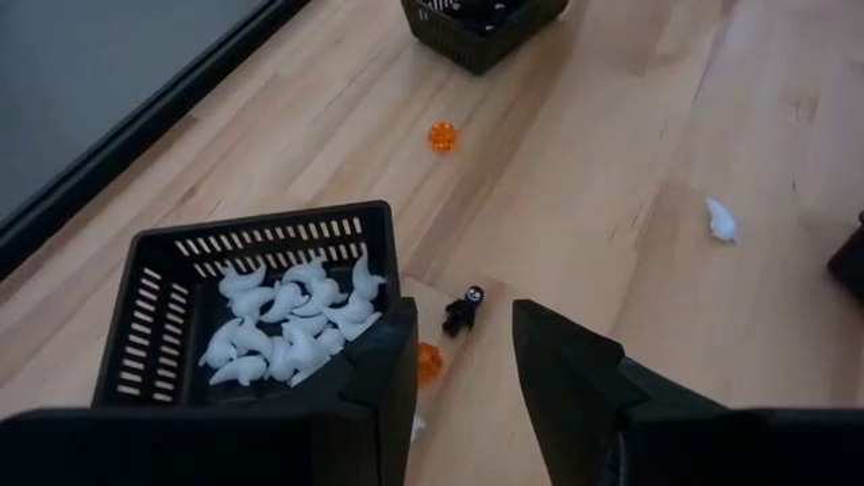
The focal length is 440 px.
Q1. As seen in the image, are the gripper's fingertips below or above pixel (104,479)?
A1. above

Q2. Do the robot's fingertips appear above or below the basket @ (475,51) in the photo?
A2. below

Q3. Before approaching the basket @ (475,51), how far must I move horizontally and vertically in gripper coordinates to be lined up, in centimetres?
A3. right by 2.3 centimetres, up by 8.4 centimetres

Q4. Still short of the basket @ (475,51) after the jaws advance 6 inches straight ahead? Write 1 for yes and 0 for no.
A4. 1

